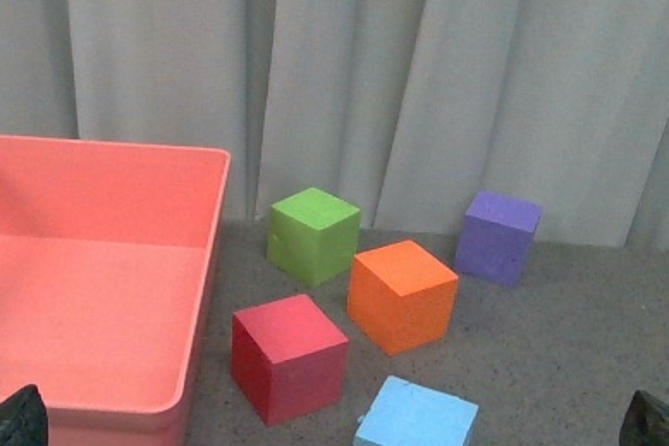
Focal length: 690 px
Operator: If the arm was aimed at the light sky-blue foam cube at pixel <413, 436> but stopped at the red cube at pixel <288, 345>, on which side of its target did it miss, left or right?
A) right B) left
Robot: B
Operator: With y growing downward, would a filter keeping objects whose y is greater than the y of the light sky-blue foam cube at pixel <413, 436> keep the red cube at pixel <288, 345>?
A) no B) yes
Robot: A
